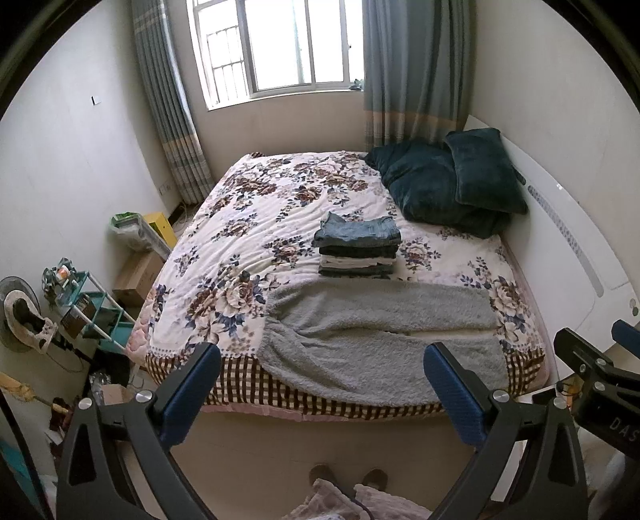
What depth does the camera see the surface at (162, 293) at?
The camera is 1002mm from the surface at (162, 293).

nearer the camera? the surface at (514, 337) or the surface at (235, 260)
the surface at (514, 337)

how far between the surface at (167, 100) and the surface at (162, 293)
Around 1779mm.

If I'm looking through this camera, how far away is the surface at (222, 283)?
About 999mm.

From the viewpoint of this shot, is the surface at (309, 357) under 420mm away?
No.

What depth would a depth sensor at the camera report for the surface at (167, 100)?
About 1441mm from the camera.

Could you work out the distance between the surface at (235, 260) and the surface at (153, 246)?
Approximately 1055mm.

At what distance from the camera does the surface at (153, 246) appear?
Somewhere near 1584mm.

